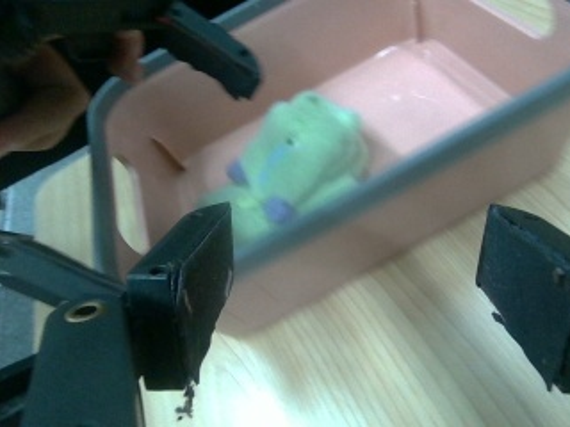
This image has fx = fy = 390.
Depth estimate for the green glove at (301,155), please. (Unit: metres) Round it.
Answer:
About 0.22 metres
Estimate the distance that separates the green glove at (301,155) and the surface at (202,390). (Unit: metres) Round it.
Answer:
About 0.15 metres
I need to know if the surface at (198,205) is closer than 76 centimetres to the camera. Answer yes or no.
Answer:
Yes
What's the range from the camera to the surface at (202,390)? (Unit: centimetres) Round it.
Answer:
About 23 centimetres
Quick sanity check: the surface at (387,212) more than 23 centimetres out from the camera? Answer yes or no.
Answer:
No
